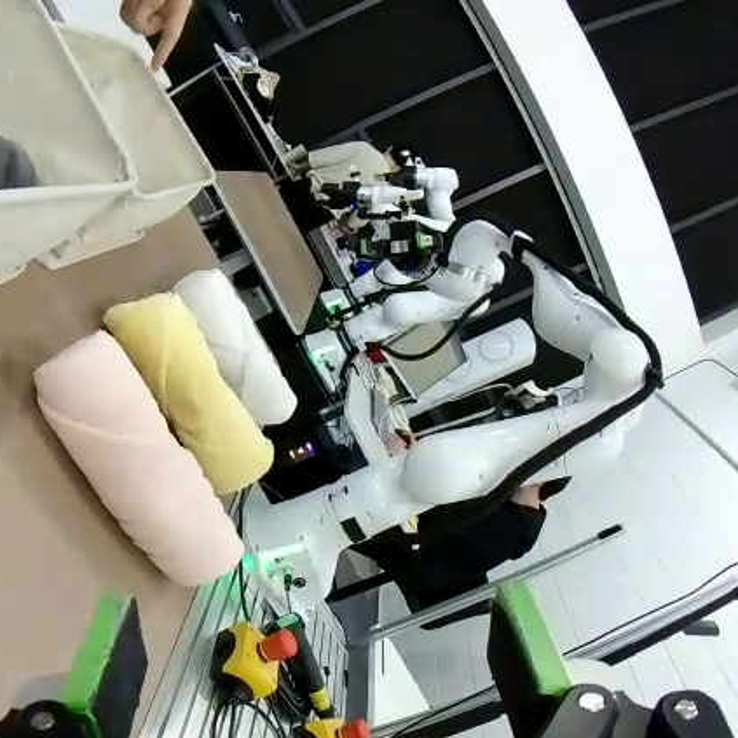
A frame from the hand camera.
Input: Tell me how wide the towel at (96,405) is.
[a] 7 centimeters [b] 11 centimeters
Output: a
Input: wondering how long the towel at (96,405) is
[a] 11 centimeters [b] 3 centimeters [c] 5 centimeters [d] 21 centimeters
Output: d
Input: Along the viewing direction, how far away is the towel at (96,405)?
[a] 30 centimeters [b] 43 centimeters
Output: b
